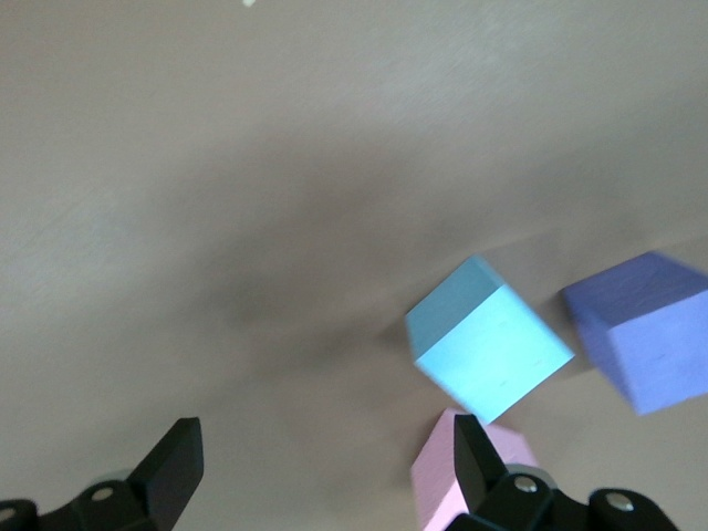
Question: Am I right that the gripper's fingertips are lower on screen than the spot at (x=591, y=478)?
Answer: No.

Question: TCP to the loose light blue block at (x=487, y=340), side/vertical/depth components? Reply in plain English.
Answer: Roughly 8.0 cm to the right, 1.4 cm up and 6.3 cm forward.

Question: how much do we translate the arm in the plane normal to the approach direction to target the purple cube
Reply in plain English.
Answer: Just 16.1 cm to the right and 2.0 cm up.

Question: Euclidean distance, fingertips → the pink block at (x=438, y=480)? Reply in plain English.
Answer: The gap is 14.6 cm.

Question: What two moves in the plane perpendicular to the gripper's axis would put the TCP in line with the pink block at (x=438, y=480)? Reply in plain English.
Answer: Aligning the claw with the pink block at (x=438, y=480) in the end effector's frame takes 6.4 cm to the right and 8.8 cm down.

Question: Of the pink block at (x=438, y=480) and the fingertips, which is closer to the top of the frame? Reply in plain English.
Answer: The fingertips are closer to the top edge than the pink block at (x=438, y=480).

